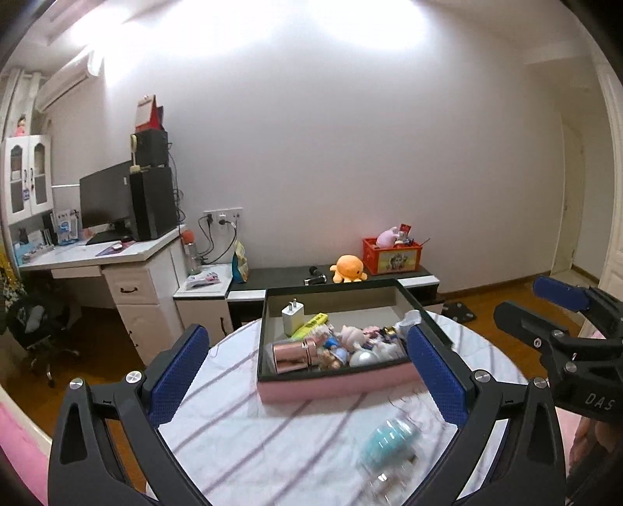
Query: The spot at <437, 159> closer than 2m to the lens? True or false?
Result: True.
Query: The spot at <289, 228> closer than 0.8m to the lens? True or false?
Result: False.
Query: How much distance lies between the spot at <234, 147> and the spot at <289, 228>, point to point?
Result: 0.59m.
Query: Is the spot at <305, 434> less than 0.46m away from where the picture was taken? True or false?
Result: True.
